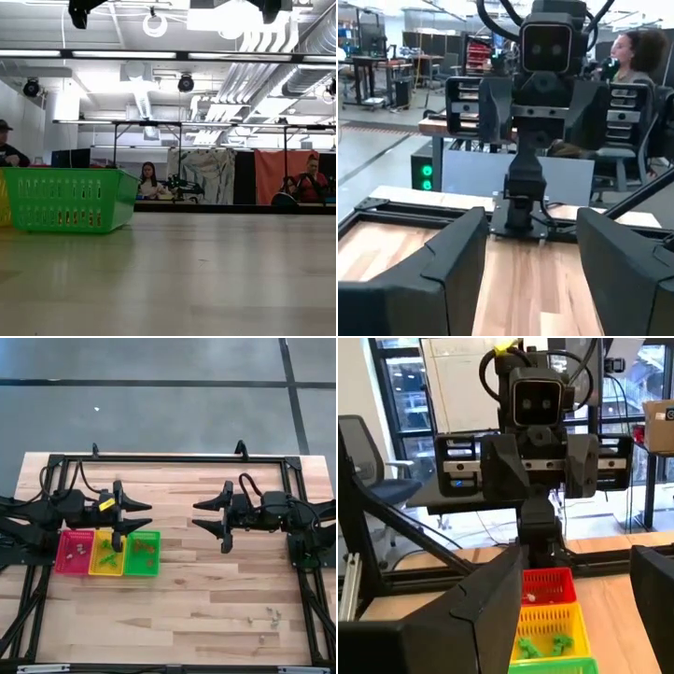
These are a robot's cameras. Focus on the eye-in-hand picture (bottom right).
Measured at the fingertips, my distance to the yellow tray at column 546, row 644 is 434 mm.
